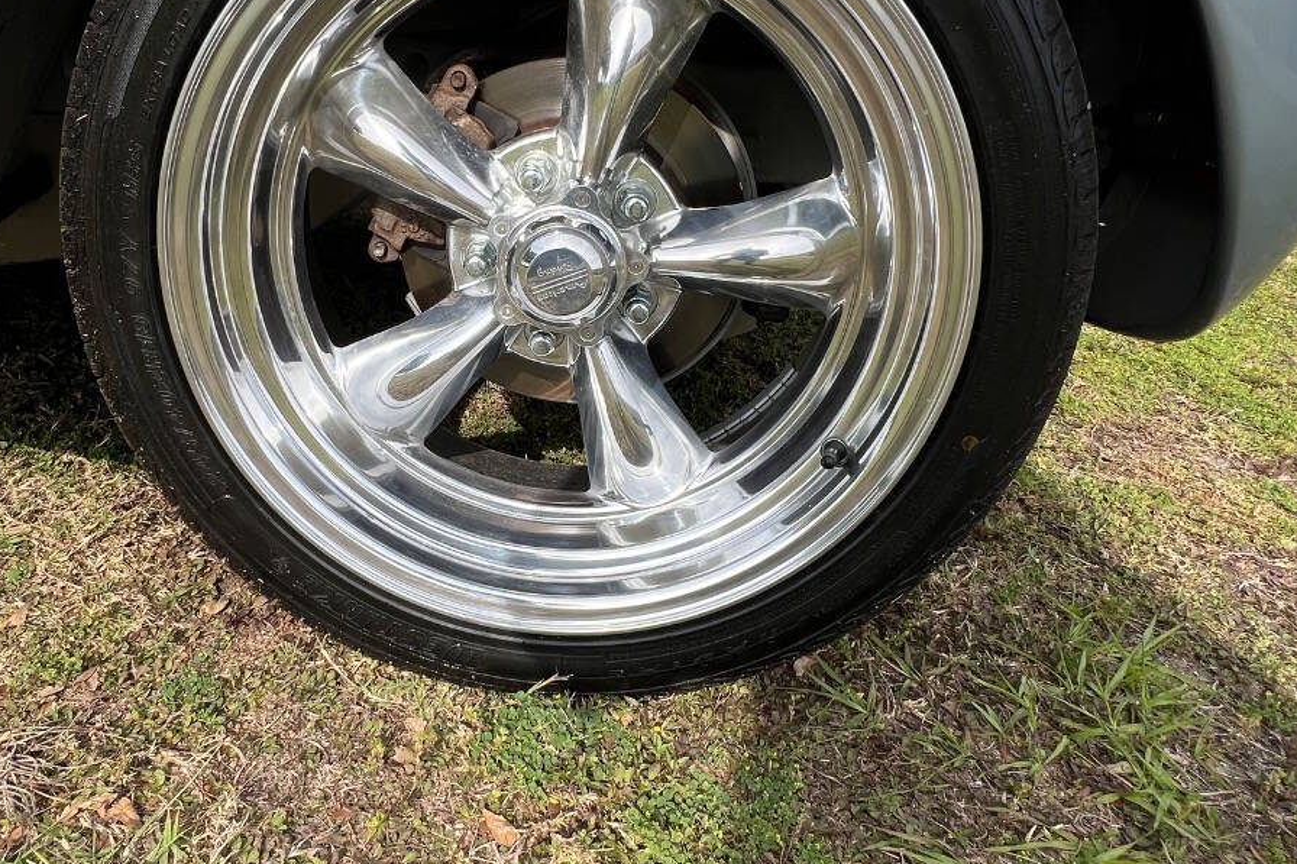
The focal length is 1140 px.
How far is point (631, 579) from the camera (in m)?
0.715
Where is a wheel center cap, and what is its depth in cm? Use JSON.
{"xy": [563, 269], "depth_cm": 71.6}
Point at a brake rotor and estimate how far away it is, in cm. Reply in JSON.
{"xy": [676, 158], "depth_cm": 80.4}
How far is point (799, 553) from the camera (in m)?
0.692
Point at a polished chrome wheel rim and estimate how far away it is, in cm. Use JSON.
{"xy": [569, 240], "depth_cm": 71.5}
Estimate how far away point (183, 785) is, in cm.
64.3
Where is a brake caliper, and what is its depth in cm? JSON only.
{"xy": [404, 217], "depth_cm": 79.6}
